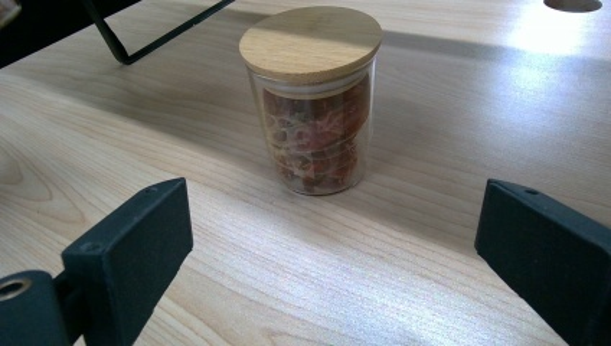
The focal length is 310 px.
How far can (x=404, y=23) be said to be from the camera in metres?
0.316

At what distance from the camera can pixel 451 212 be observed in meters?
0.165

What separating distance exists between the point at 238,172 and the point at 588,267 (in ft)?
0.564

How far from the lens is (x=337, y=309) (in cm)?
13.9

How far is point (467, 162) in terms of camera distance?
0.611 feet

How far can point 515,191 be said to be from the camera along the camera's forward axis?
0.082m

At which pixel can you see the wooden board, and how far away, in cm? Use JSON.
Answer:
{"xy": [461, 92], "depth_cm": 23.1}

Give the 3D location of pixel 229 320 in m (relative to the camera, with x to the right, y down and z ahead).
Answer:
(-0.033, 0.066, 0.140)

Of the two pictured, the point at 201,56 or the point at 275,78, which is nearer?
the point at 275,78

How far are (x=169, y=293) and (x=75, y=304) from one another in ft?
0.341

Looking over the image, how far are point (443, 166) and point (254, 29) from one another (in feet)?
0.427

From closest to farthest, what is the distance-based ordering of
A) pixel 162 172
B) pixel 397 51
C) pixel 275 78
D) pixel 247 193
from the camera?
pixel 275 78, pixel 247 193, pixel 162 172, pixel 397 51

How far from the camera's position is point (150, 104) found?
26.5 centimetres

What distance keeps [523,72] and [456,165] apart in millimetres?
121

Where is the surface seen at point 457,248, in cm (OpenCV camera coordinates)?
(7.4, 3.6, 15.1)

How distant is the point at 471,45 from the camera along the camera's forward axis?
275mm

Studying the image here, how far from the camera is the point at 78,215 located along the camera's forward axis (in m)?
0.190

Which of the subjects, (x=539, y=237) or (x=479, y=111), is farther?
(x=479, y=111)
